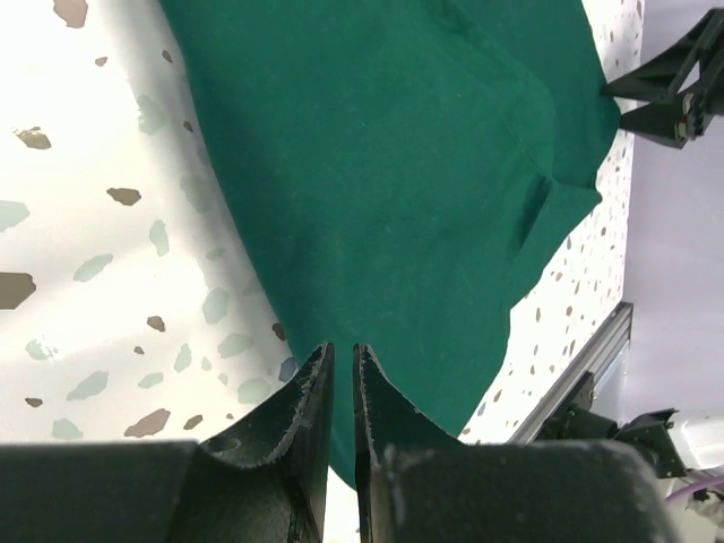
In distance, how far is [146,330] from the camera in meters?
0.203

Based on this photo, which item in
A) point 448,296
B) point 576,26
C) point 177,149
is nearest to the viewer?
point 177,149

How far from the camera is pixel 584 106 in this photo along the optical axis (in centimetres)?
49.3

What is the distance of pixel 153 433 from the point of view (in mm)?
214

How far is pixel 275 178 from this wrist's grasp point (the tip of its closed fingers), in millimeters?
80

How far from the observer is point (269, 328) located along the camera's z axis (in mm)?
252

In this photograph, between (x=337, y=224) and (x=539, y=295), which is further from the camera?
(x=539, y=295)

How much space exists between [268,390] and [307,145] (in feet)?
0.483

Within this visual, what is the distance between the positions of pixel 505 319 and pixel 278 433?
284mm

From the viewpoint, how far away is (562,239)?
17.75 inches

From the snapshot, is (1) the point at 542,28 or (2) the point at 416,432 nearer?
(2) the point at 416,432

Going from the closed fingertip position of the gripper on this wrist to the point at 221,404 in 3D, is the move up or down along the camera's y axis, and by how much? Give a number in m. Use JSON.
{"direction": "down", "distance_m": 0.046}

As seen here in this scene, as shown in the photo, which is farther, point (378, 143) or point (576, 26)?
point (576, 26)

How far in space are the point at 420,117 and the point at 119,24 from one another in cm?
14.2

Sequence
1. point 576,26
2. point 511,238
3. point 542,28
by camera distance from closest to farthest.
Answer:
point 511,238 < point 542,28 < point 576,26

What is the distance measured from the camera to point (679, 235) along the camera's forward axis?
68.8 cm

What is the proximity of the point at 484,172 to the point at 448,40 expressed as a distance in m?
0.085

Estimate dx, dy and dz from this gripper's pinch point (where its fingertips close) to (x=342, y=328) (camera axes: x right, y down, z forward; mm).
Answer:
(-5, 1, 60)

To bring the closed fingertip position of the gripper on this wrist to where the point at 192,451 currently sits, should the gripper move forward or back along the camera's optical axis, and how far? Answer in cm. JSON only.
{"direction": "back", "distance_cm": 10.9}

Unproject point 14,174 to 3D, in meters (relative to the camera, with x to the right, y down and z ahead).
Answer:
(-0.130, -0.037, 0.159)

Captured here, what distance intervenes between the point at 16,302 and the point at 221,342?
9.0cm

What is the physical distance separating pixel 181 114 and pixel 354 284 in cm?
10.9

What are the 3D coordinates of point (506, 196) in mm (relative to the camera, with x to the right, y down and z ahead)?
(99, -57, 318)

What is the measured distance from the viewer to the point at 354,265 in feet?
0.682

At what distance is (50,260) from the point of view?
0.562 ft

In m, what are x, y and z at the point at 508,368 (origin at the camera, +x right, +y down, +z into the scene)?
(0.154, 0.103, 0.487)

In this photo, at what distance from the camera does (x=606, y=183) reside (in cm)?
60.2
